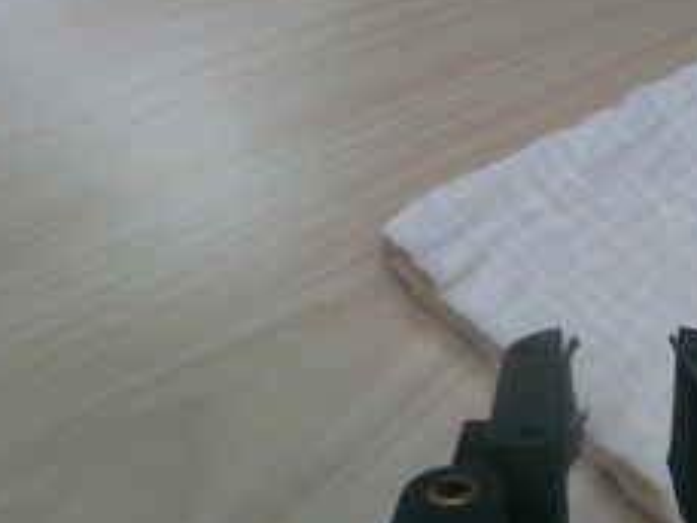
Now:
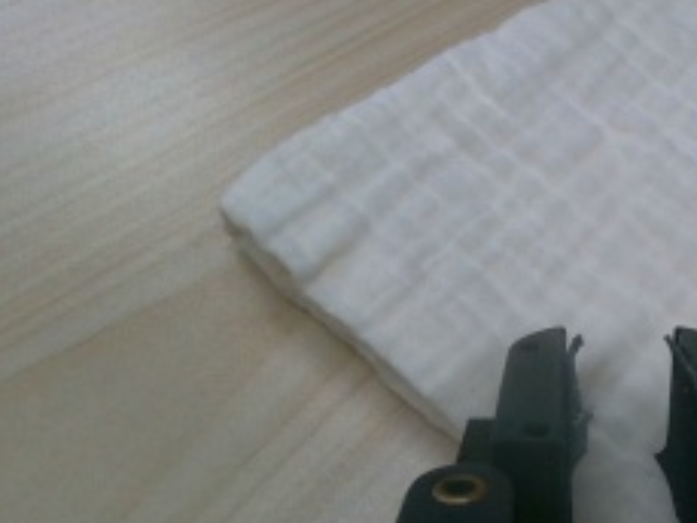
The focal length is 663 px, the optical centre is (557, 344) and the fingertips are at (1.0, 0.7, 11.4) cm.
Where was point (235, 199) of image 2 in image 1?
[394, 229]
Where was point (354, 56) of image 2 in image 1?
[469, 137]
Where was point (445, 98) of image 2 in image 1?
[542, 171]
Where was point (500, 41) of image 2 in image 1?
[582, 132]
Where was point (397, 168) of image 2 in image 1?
[507, 217]
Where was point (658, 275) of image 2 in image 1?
[695, 305]
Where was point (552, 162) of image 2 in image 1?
[618, 221]
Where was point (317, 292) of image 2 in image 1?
[450, 298]
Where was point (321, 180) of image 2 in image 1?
[454, 221]
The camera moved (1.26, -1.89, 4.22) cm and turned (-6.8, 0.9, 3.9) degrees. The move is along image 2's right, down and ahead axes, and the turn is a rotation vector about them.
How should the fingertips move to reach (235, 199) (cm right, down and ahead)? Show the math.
Same point in image 1: (394, 229)
Lens distortion: small
Corrected for the turn = (394, 229) rotated by (6.8, -0.9, -3.9) degrees = (368, 157)
Shift in x = 368 - 235 = 133 px
Pixels from centre = 368 - 557 = -189 px
Depth = (focal length * move right - pixels from centre * move ahead) / shift = (663 * 1.26 - (-189) * 4.22) / 133 = (835.38 - (-797.58)) / 133 = 1632.96 / 133 = 12.3 cm
Right of the camera = (x - centre x) * depth / focal length = (235 - 557) * 12.3 / 663 = -6.0 cm
Down from the camera = (y - centre y) * depth / focal length = (199 - 344) * 12.3 / 663 = -2.7 cm
Offset = (right, down, depth) - fingertips = (-6.0, -2.7, 12.3) - (1.0, 0.7, 11.4) = (-7.0, -3.4, 0.9) cm
Between the fingers? no
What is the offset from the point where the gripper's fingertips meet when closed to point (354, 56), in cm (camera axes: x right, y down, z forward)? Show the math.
Same point in image 1: (469, 137)
Lens distortion: small
Corrected for the turn = (469, 137) rotated by (6.8, -0.9, -3.9) degrees = (437, 54)
Shift in x = 437 - 354 = 83 px
Pixels from centre = 437 - 557 = -120 px
Depth = (focal length * move right - pixels from centre * move ahead) / shift = (663 * 1.26 - (-120) * 4.22) / 83 = (835.38 - (-506.4)) / 83 = 1341.78 / 83 = 16.2 cm
Right of the camera = (x - centre x) * depth / focal length = (354 - 557) * 16.2 / 663 = -5.0 cm
Down from the camera = (y - centre y) * depth / focal length = (56 - 344) * 16.2 / 663 = -7.0 cm
Offset = (right, down, depth) - fingertips = (-5.0, -7.0, 16.2) - (1.0, 0.7, 11.4) = (-6.0, -7.7, 4.8) cm
Between the fingers? no
